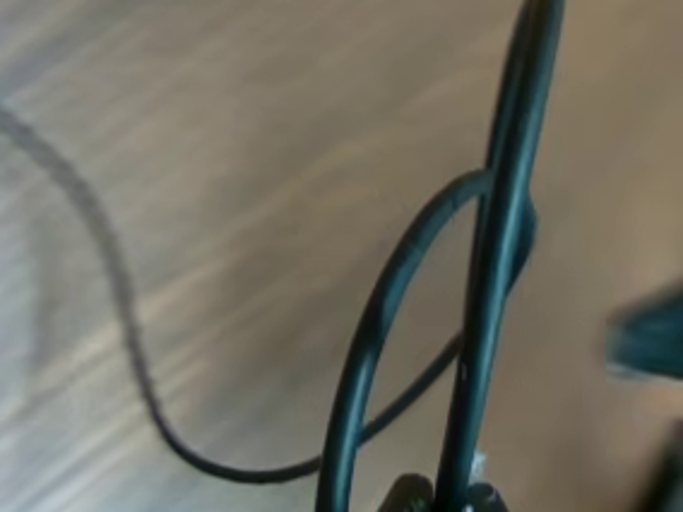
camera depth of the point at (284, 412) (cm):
38.0
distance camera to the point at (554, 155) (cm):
52.1
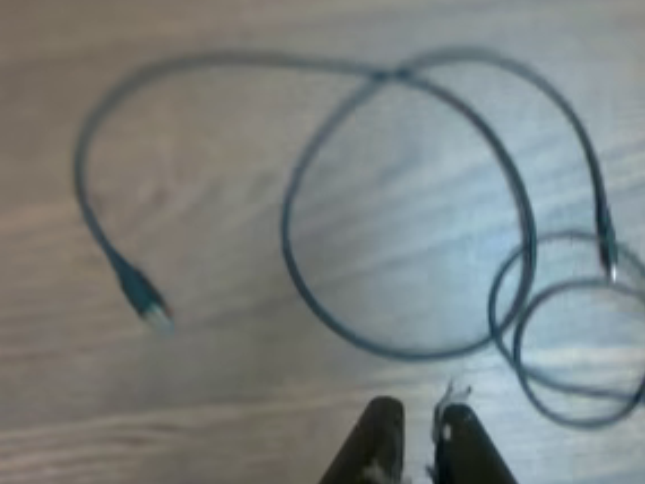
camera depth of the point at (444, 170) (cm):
42.0
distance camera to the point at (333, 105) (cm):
42.9
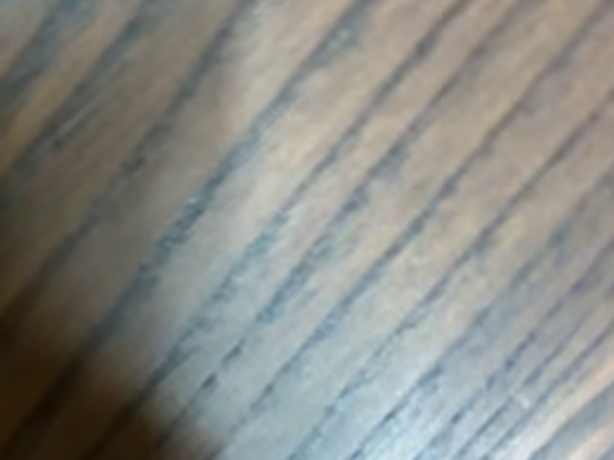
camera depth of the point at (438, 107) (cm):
10.3
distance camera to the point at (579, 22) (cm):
10.9
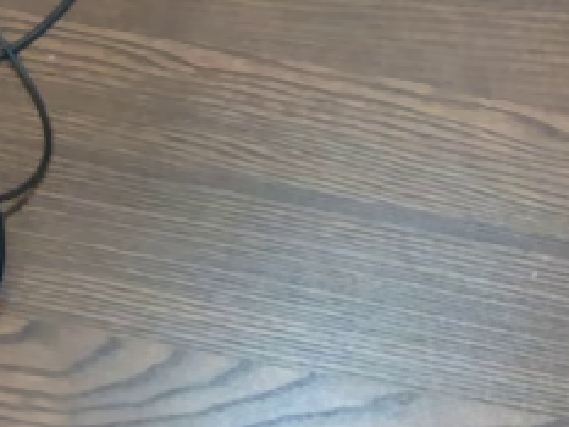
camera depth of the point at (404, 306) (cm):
39.0
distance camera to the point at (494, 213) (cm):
41.5
